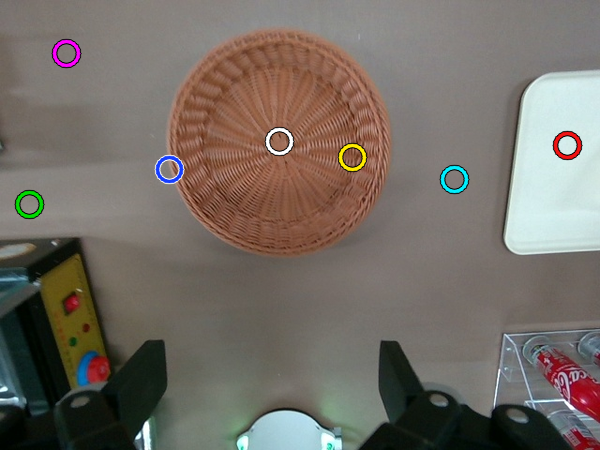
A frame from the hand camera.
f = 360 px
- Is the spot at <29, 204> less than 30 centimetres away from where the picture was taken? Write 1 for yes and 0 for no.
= 0
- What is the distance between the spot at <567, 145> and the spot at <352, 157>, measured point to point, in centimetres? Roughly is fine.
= 32
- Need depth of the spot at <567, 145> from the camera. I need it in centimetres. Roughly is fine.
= 52
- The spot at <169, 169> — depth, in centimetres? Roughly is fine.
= 54
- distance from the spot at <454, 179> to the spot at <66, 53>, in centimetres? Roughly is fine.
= 57
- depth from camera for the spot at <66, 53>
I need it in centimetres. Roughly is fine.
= 49
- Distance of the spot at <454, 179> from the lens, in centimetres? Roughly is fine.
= 54
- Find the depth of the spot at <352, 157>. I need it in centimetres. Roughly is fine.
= 52
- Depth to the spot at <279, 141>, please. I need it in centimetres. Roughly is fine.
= 52
